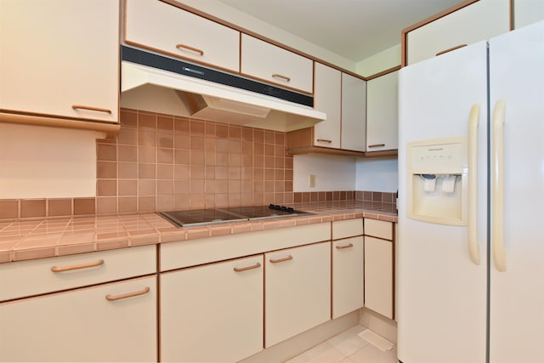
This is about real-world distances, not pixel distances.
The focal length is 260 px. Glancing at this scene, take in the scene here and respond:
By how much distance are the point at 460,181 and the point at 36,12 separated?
1956 millimetres

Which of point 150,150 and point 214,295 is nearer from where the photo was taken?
point 214,295

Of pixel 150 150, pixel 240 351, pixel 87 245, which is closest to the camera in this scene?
pixel 87 245

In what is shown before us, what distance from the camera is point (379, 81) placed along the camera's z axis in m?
2.20

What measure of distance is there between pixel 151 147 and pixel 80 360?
1091mm

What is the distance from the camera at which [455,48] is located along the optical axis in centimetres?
151

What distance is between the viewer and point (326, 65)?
6.63 ft

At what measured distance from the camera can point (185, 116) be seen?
171 centimetres

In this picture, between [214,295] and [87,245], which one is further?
[214,295]

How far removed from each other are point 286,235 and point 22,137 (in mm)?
1423

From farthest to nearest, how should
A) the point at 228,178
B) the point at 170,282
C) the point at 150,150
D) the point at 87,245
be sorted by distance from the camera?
1. the point at 228,178
2. the point at 150,150
3. the point at 170,282
4. the point at 87,245

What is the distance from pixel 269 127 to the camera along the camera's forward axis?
6.85 ft

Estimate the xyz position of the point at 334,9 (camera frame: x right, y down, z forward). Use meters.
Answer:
(0.45, -1.24, 1.85)

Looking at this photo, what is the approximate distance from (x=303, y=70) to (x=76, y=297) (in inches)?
71.5

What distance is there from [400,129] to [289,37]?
137 centimetres

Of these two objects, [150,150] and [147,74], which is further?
[150,150]

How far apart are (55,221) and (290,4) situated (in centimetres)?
196

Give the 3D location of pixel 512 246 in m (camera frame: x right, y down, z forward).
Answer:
(0.96, 0.26, 1.02)

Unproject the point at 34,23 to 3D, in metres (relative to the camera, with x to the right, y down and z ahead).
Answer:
(-0.97, -0.65, 1.05)

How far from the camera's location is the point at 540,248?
3.15ft

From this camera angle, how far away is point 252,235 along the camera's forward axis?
133 centimetres

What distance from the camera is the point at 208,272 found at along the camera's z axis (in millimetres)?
1193

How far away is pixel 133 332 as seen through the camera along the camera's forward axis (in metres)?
1.03
